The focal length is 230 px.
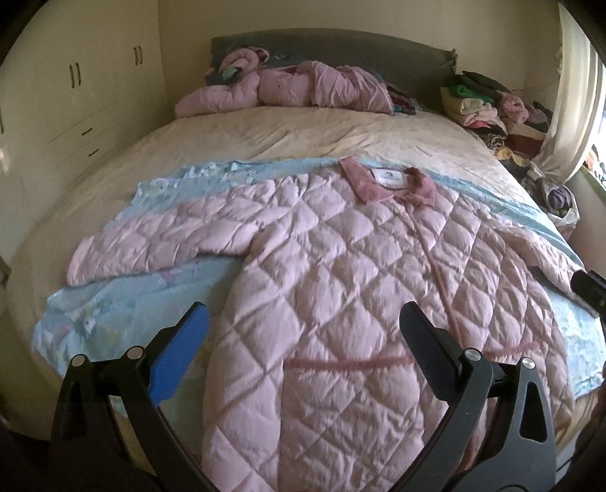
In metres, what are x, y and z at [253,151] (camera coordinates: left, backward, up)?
(0.163, -0.722, 0.295)

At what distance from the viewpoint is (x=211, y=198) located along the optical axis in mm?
442

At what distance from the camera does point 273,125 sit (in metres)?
0.95

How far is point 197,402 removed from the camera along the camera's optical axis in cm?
20.1

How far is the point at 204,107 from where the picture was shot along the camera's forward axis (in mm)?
1177

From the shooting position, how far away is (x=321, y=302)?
0.28 metres

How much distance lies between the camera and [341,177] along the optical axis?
19.69 inches

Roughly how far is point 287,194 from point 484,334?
1.378 ft

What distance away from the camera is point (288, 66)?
1234 millimetres

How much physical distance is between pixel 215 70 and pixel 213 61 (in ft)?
0.35

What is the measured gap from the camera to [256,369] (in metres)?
0.21

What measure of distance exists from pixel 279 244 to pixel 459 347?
1.016 feet

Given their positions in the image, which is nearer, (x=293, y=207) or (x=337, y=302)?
(x=337, y=302)

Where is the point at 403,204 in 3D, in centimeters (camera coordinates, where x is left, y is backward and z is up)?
(-21.4, -46.1, 7.9)

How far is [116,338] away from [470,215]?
0.71 metres

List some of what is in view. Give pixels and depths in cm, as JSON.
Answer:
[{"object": "cream-sheeted bed", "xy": [303, 129], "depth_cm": 89.4}, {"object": "grey headboard", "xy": [341, 45], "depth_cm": 140.3}]

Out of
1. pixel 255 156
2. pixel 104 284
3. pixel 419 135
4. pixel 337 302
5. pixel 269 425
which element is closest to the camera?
pixel 269 425

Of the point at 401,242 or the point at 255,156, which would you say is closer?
the point at 401,242
